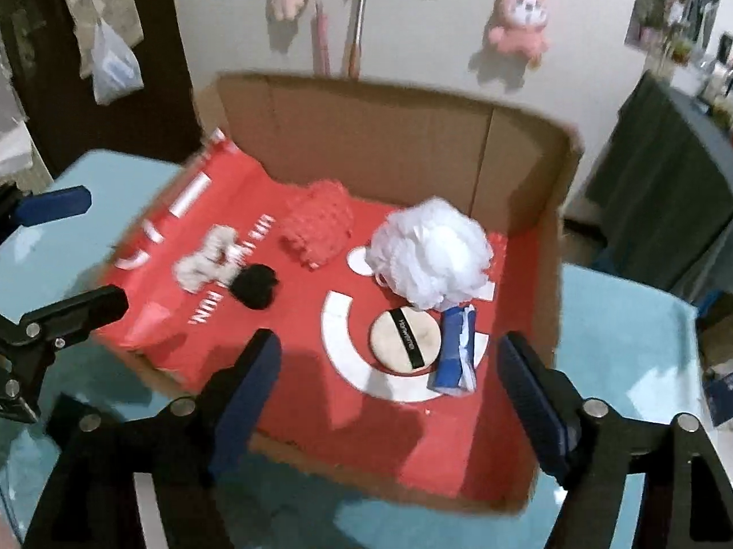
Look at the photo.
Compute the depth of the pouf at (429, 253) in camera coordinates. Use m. Roughly 0.255 metres.
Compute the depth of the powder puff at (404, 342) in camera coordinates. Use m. Roughly 0.255 metres.
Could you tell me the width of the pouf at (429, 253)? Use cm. Around 8.0 centimetres, I'd say.
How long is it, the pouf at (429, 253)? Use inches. 4.5 inches end to end.
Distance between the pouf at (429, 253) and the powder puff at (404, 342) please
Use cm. Around 6.9 centimetres, point to point.
